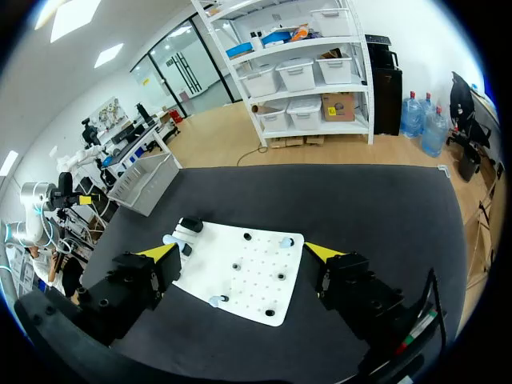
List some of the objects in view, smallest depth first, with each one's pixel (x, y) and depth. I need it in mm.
white pegboard: [258, 270]; 252 mm
white plastic storage bin: [139, 190]; 649 mm
white plastic storage bin: [334, 70]; 950 mm
white metal shelf: [355, 86]; 951 mm
white plastic storage bin: [297, 74]; 1044 mm
white plastic storage bin: [262, 81]; 1226 mm
cardboard box: [340, 106]; 1259 mm
white metal shelf: [358, 126]; 1260 mm
white plastic storage bin: [305, 112]; 1320 mm
white plastic storage bin: [278, 121]; 1536 mm
cardboard box: [314, 139]; 1539 mm
cardboard box: [297, 140]; 1645 mm
cardboard box: [275, 143]; 1760 mm

